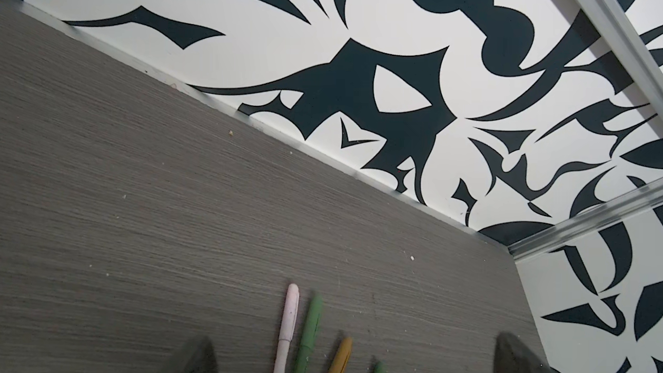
**Question:** Which side should the green pen seen at column 303, row 365 be moved toward, right or left in this photo, to come in line with the gripper?
(A) right (B) left
**Answer:** A

**Question:** Is 140 mm of forward travel enough to carry the fingertips beyond the point where they line up with the green pen seen at column 303, row 365?
(A) Yes (B) No
**Answer:** B

**Question:** In the camera frame, which vertical direction should the end effector take to move away from the green pen seen at column 303, row 365: up or down?
(A) up (B) down
**Answer:** A

